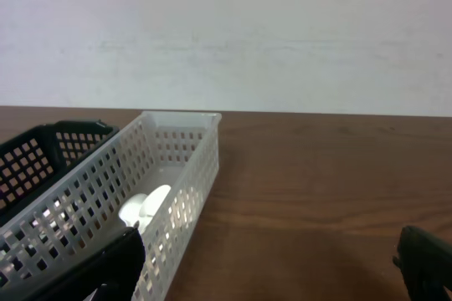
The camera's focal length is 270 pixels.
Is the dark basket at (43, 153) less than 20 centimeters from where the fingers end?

No.

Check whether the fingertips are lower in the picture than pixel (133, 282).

No.

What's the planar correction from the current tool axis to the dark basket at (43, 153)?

Left by 31.3 centimeters; down by 9.1 centimeters.

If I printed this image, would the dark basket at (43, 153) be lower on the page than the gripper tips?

No.

